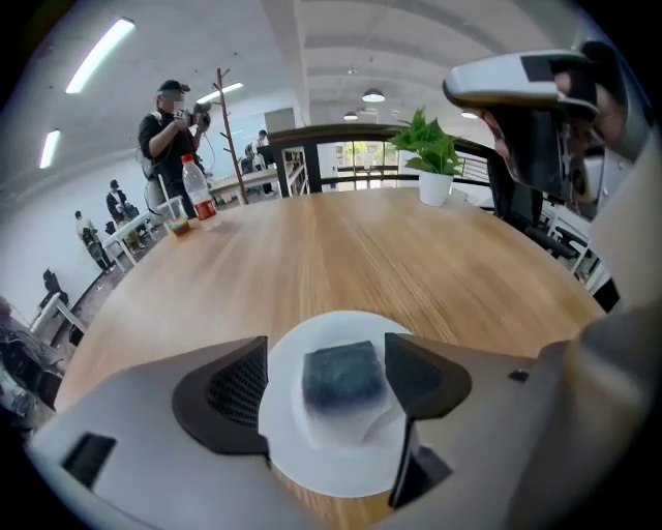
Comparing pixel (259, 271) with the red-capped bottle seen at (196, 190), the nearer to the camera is pixel (259, 271).
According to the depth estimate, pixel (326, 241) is 29.1 cm from the camera.
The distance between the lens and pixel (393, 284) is 19.8 cm.
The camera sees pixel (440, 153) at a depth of 31.4 cm.
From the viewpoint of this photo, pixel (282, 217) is 40.6 cm away.
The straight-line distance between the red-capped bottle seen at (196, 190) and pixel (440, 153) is 66.7 cm.
